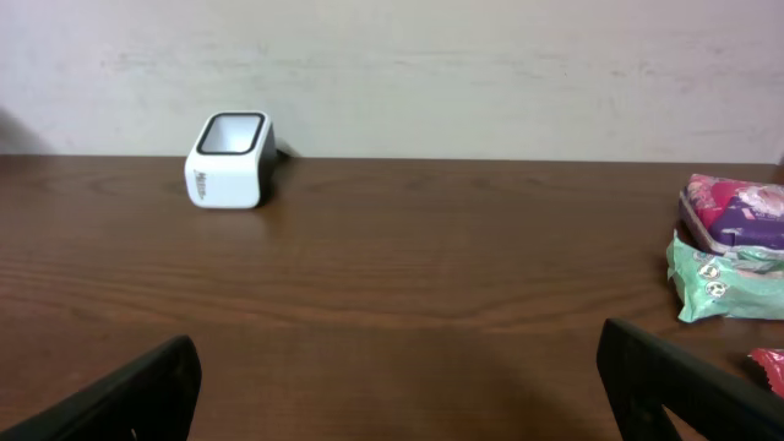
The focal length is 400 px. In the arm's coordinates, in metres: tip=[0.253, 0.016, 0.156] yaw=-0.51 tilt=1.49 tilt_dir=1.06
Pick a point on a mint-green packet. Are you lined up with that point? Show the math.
Mint-green packet: at (728, 287)
Where the gripper would land if lowered vertically: below the image
Offset right in the image: about 0.268 m
Offset up in the image: about 0.181 m
Image right, in the arm's axes = (cos(yaw), sin(yaw)) = (cos(-0.51), sin(-0.51)) = (0.873, -0.488)
Image up, in the arm's axes = (-sin(yaw), cos(yaw)) = (0.488, 0.873)
Move = offset right * image right + offset up * image up = 0.268 * (0.873, -0.488) + 0.181 * (0.488, 0.873) = (0.322, 0.027) m
New position = tip + move = (0.253, 0.016) + (0.322, 0.027) = (0.575, 0.043) m
Distance to move = sqrt(0.322^2 + 0.027^2) = 0.323 m
Lined up (within 0.02 m)? 0.323 >= 0.02, so no
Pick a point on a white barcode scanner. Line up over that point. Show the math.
White barcode scanner: at (229, 163)
Where the gripper would land if lowered vertically: below the image
Offset right in the image: about -0.185 m
Offset up in the image: about 0.362 m
Image right, in the arm's axes = (cos(yaw), sin(yaw)) = (cos(-0.51), sin(-0.51)) = (0.873, -0.488)
Image up, in the arm's axes = (-sin(yaw), cos(yaw)) = (0.488, 0.873)
Move = offset right * image right + offset up * image up = -0.185 * (0.873, -0.488) + 0.362 * (0.488, 0.873) = (0.015, 0.406) m
New position = tip + move = (0.253, 0.016) + (0.015, 0.406) = (0.268, 0.422) m
Distance to move = sqrt(0.015^2 + 0.406^2) = 0.406 m
Lined up before moving (within 0.02 m)? 0.406 >= 0.02, so no
